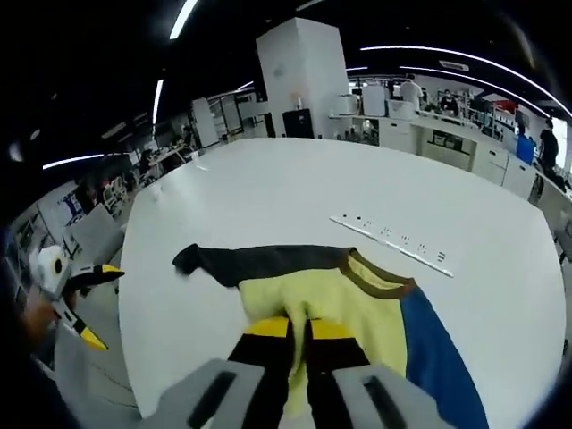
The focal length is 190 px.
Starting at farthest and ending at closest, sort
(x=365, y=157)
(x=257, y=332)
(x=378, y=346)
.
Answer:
(x=365, y=157) → (x=378, y=346) → (x=257, y=332)

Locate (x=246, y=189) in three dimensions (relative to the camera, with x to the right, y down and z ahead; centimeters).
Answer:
(-17.2, -14.1, 63.8)

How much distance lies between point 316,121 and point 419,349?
9.008ft

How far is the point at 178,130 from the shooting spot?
4.28 m

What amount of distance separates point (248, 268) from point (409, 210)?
0.38m

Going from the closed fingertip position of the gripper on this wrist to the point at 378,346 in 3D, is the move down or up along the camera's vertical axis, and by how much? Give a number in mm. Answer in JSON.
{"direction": "down", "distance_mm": 91}

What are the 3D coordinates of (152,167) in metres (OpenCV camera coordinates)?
(-3.756, -1.621, 3.718)

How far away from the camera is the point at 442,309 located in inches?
7.98

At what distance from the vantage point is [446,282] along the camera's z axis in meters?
0.23

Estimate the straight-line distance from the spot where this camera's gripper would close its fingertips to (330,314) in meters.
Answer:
0.12

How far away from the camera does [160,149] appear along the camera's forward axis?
4.09 metres

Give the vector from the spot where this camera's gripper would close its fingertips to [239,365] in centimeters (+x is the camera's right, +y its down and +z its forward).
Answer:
(-3.2, -0.4, -7.2)

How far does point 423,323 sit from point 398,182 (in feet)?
1.41

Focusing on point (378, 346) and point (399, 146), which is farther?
point (399, 146)

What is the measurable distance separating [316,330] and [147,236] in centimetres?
72.9

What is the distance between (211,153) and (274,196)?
1259 mm

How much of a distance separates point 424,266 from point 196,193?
0.83 m

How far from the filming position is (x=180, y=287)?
337 millimetres

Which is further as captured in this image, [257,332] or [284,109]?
[284,109]

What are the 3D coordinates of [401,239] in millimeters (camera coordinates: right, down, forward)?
(209, 21, 330)

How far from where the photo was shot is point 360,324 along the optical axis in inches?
8.54

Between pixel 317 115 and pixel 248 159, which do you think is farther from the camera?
pixel 317 115

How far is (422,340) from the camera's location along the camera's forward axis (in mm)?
176

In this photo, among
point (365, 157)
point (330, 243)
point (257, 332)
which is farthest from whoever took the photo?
point (365, 157)

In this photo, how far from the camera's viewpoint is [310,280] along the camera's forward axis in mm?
285

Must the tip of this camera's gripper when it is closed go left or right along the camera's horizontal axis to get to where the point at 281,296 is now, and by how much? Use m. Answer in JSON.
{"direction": "left", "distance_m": 0.031}

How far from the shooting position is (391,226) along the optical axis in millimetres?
365
